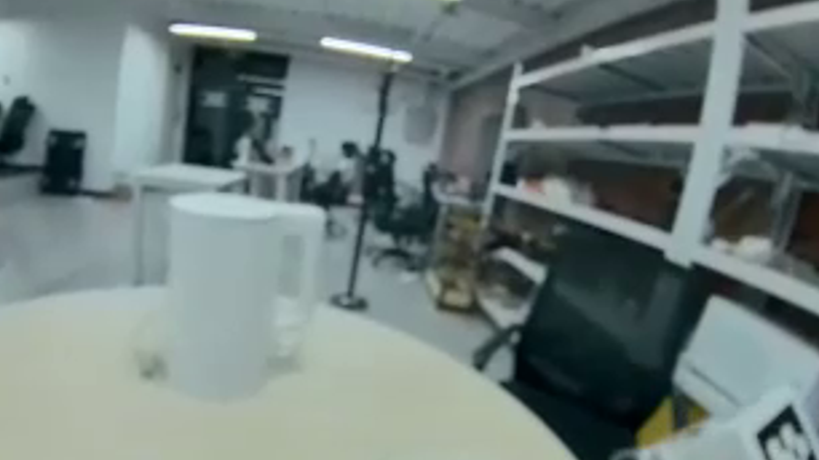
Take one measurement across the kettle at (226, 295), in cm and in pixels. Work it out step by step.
Real size ≈ 20.4 cm
Endpoints: (168, 292), (320, 300)
Size in the image = sqrt((320 - 168)^2 + (300 - 292)^2) = 152 px
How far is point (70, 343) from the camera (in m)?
0.526
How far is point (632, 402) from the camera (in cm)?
109.1
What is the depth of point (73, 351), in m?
0.509
